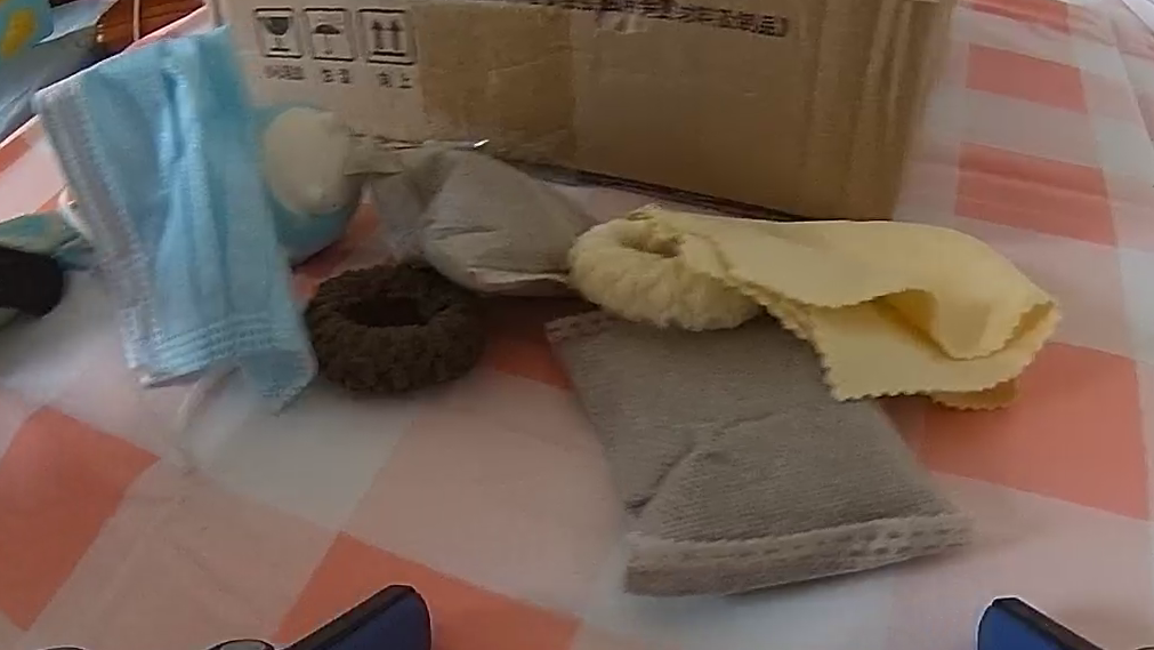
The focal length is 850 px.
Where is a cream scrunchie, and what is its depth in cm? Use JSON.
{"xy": [631, 272], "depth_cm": 17.8}
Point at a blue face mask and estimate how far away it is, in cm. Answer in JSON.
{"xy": [150, 133], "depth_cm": 16.9}
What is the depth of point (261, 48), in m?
0.254
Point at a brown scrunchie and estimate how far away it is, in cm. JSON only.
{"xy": [396, 348], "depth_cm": 18.3}
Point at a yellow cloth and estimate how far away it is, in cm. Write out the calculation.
Pixel: (904, 307)
Edges: (580, 292), (1056, 322)
Size in pixels = √((1056 − 580)² + (322 − 292)²) = 477 px
True size ≈ 11.0 cm
Distance from the camera = focal length × true size ÷ size in pixels = 850 × 11.0 ÷ 477 = 19.6 cm
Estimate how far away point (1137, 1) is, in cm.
47.3
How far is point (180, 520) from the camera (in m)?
0.161
